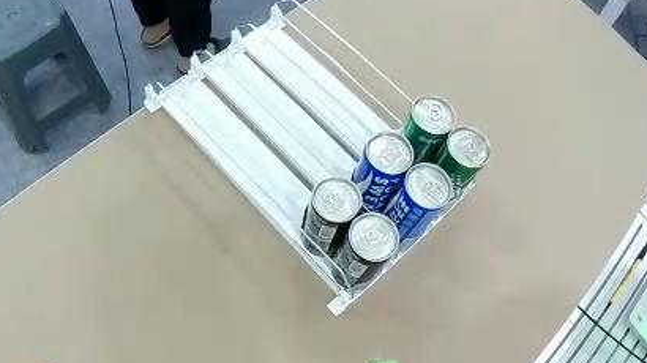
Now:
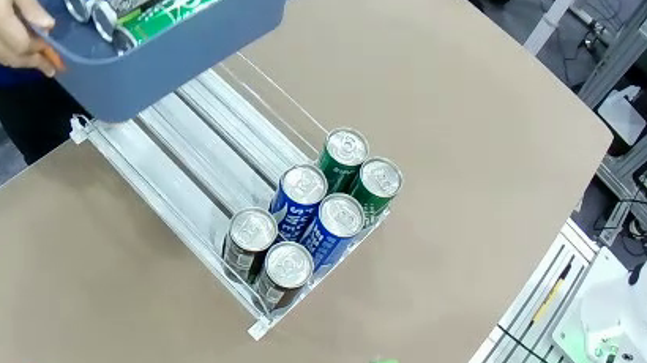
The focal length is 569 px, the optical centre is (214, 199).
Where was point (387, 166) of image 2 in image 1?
[475, 135]
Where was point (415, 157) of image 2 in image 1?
[498, 128]
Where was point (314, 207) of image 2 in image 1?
[400, 177]
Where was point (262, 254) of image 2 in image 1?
[345, 226]
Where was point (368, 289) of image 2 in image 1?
[451, 265]
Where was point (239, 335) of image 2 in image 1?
[318, 311]
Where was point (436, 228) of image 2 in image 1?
[519, 202]
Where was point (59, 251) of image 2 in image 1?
[132, 222]
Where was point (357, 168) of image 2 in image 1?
[444, 136]
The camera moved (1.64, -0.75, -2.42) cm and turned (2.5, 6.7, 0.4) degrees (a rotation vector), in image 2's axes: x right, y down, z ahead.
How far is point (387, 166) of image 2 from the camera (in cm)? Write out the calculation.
Same point in image 1: (475, 135)
Lens distortion: too large to triangulate
Depth by eye ≈ 63.1 cm
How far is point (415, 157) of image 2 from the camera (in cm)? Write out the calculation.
Same point in image 1: (498, 128)
Lens distortion: too large to triangulate
Depth by eye ≈ 81.2 cm
